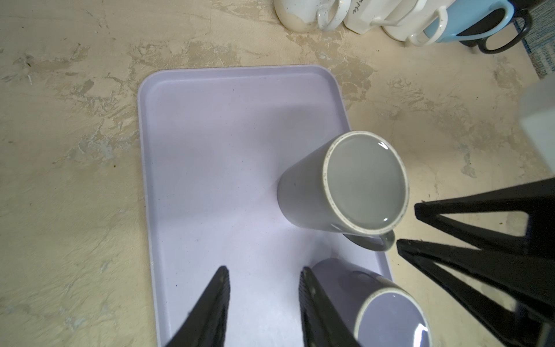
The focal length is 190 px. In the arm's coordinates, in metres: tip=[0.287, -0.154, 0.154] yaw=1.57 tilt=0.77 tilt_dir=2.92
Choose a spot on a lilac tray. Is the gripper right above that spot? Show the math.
Lilac tray: at (230, 124)
Spot straight below the gripper: (240, 250)
Gap right in the picture ≈ -0.017 m
Gap up in the picture ≈ 0.145 m
Picture right, in the arm's axes = (cos(yaw), sin(yaw)) = (cos(1.57), sin(1.57)) = (0.001, 1.000)
Picture up, in the arm's axes = (-sin(yaw), cos(yaw)) = (-1.000, 0.001)
Move = gap right × picture right + gap up × picture up = -0.017 × (0.001, 1.000) + 0.145 × (-1.000, 0.001) = (-0.145, -0.017) m
New position = tip + move = (0.287, -0.154) + (-0.145, -0.017) = (0.142, -0.171) m
Distance to move = √((-0.145)² + (-0.017)²) = 0.146 m
Lined up (within 0.02 m)? 0.146 ≥ 0.02, so no
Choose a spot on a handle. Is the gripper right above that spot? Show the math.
Handle: at (326, 24)
Spot straight below the gripper: (240, 250)
Gap right in the picture ≈ 0.103 m
Gap up in the picture ≈ 0.268 m
Picture right, in the arm's axes = (cos(yaw), sin(yaw)) = (cos(1.57), sin(1.57)) = (0.001, 1.000)
Picture up, in the arm's axes = (-sin(yaw), cos(yaw)) = (-1.000, 0.001)
Move = gap right × picture right + gap up × picture up = 0.103 × (0.001, 1.000) + 0.268 × (-1.000, 0.001) = (-0.268, 0.103) m
New position = tip + move = (0.287, -0.154) + (-0.268, 0.103) = (0.019, -0.051) m
Distance to move = √((-0.268)² + 0.103²) = 0.287 m
Lined up (within 0.02 m)? 0.287 ≥ 0.02, so no
